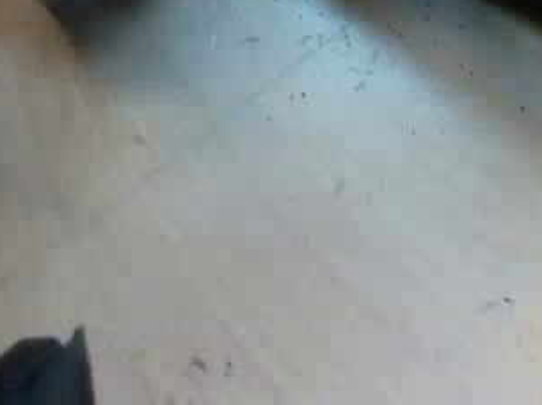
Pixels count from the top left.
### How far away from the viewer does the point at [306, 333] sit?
0.250 metres

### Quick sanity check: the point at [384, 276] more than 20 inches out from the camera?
Nope

